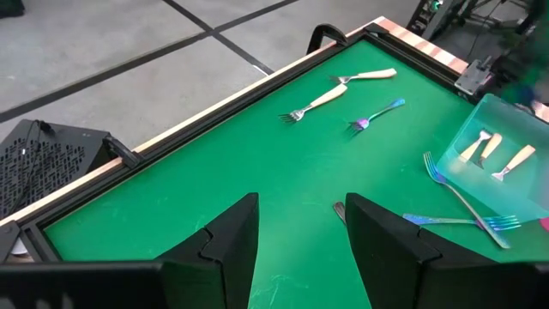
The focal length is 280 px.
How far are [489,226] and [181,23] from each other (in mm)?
2349

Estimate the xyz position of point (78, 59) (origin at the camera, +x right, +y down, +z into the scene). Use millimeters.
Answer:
(-1285, -629, 1775)

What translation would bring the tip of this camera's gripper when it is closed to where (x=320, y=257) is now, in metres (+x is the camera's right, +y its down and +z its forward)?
(0.054, 0.131, 0.303)

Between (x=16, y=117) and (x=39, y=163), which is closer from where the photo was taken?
(x=39, y=163)

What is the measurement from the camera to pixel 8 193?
0.668 m

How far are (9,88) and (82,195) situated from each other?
1.764 m

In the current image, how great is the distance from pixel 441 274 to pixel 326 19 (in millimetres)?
2863

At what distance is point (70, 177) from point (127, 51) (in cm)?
149.3

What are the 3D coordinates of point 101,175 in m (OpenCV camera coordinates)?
(-0.266, 0.028, 0.418)

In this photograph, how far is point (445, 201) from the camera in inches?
20.03

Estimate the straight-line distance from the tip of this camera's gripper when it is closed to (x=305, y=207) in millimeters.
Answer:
356

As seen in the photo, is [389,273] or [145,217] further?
[145,217]

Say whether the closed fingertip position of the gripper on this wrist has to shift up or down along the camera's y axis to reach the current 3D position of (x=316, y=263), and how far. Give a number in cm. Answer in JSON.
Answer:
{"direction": "down", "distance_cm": 13.8}

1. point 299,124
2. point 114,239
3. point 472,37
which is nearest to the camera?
point 114,239

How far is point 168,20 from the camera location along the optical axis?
2178mm

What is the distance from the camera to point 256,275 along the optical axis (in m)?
0.385

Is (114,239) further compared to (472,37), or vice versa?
(472,37)

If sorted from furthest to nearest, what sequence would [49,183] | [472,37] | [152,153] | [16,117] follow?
[472,37] → [16,117] → [49,183] → [152,153]

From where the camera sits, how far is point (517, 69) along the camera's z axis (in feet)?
1.988

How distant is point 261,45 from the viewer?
2.167m

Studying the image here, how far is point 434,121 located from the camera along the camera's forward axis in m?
0.636

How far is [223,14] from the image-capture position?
235.6cm

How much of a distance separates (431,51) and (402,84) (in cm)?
22.3

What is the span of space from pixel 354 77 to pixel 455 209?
365 mm

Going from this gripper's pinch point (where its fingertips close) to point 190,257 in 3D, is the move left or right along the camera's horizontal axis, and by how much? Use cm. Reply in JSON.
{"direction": "left", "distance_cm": 2.9}

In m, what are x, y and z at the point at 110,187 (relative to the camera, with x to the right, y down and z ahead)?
(-0.256, 0.047, 0.423)

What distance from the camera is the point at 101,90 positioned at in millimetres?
1653
